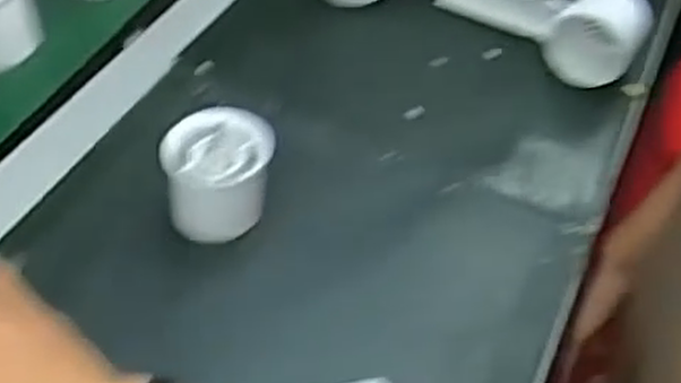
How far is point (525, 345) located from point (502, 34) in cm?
27.0

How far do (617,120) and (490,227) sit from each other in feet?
0.501

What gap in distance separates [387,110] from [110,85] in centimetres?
19.1

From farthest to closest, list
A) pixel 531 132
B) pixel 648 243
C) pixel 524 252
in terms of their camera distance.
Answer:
pixel 648 243 → pixel 531 132 → pixel 524 252

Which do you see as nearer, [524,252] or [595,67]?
[524,252]

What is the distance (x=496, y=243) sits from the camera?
55.0 centimetres

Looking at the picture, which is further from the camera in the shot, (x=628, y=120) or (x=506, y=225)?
(x=628, y=120)

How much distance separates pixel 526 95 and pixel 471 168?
9.6cm

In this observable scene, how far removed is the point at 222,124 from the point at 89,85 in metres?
0.141

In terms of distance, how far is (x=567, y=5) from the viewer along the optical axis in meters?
0.635

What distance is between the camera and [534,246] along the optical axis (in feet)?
1.791

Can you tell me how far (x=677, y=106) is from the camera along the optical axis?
1.082 metres

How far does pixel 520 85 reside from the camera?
0.648 m

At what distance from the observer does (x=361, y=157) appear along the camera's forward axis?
0.587 meters

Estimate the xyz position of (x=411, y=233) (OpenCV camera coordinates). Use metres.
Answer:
(0.045, 0.026, 0.559)

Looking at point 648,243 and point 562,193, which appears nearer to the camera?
point 562,193

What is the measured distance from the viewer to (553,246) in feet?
1.790

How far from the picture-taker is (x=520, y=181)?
1.876 ft

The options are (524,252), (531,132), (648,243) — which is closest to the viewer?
(524,252)

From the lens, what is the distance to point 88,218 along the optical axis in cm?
53.5

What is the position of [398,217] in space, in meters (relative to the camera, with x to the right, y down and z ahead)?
(0.037, 0.016, 0.565)

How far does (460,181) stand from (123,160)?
215 millimetres

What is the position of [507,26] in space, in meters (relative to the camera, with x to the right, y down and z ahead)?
(0.129, -0.127, 0.672)
